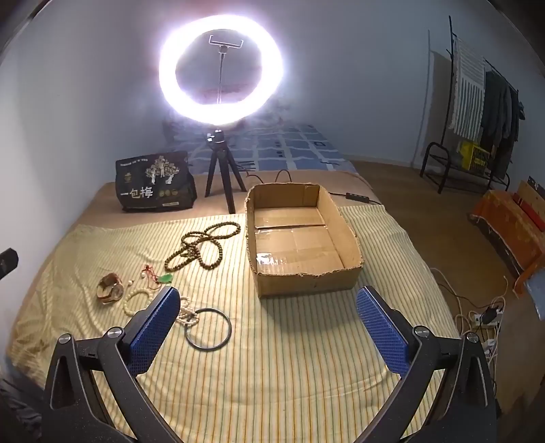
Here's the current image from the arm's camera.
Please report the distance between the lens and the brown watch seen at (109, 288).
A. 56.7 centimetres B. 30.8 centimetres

B

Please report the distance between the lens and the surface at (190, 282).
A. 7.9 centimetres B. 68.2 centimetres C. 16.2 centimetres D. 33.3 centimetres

D

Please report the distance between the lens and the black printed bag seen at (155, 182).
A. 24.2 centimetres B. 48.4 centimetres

B

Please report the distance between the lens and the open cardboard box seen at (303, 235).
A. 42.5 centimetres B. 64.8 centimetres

A

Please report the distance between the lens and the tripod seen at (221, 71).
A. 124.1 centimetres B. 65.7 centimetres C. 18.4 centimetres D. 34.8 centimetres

D

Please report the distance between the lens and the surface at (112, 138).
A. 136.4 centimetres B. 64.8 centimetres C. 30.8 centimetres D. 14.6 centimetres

B

